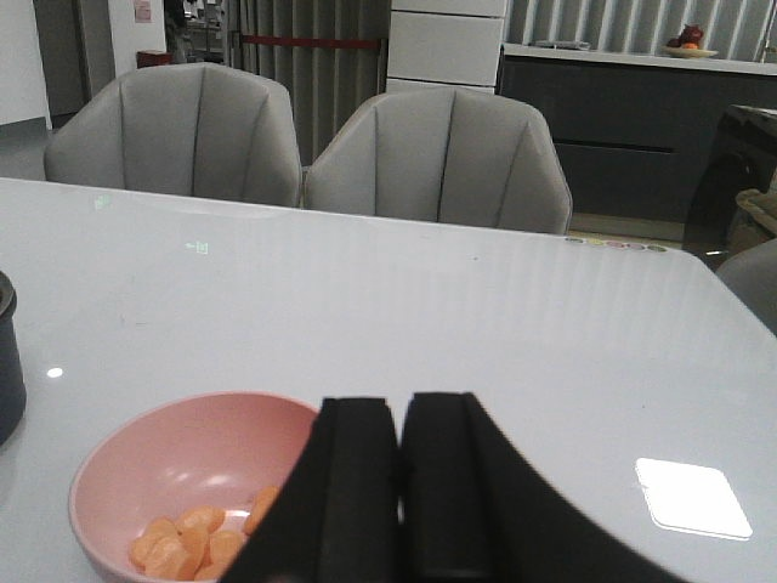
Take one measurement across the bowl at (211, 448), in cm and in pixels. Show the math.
Actual size ≈ 13.7 cm
Edge pixels: (81, 545), (293, 399)
Apparent size = √((293 − 81)² + (545 − 399)²) = 257 px
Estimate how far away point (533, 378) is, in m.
0.509
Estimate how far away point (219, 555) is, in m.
0.307
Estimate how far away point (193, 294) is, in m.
0.612
